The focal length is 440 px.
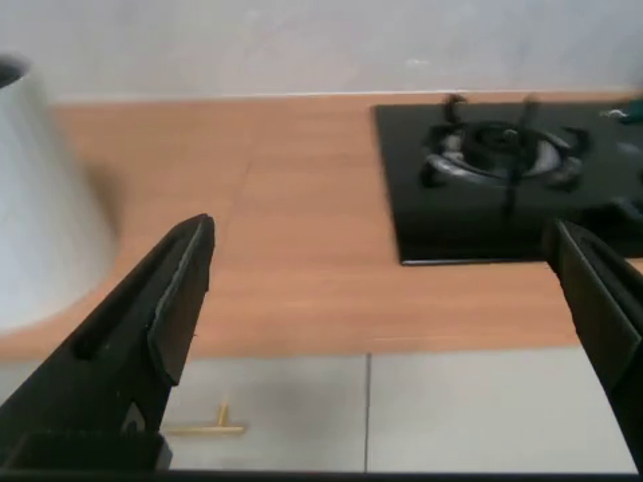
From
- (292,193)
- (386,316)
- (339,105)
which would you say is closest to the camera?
(386,316)

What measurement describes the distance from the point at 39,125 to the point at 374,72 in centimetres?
62.3

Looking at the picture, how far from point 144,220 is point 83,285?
0.103m

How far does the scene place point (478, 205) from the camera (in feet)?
1.659

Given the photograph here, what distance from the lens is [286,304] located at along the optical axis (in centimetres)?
40.4

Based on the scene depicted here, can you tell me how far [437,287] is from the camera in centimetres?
41.4

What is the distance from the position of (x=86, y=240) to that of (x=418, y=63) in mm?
668

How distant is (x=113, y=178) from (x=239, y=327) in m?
0.308

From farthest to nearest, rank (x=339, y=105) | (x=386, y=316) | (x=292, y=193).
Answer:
(x=339, y=105)
(x=292, y=193)
(x=386, y=316)

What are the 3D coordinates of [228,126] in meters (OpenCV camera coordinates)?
(-0.141, -0.175, 0.674)

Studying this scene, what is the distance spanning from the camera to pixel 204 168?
58.7cm

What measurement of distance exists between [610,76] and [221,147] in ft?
2.536

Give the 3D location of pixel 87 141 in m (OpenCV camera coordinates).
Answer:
(-0.340, -0.146, 0.655)

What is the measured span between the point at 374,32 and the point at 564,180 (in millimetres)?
451

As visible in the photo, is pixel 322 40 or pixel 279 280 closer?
pixel 279 280

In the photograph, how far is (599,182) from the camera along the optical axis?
53.5cm

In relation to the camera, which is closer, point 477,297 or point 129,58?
point 477,297

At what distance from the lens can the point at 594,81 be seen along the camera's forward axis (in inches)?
33.08

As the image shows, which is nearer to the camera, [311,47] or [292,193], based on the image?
[292,193]

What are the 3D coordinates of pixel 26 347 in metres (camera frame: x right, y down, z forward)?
(-0.263, 0.095, 0.404)

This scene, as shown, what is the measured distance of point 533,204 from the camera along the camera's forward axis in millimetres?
503

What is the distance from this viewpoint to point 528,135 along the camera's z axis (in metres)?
0.610

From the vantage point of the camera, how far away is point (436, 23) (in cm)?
78.0
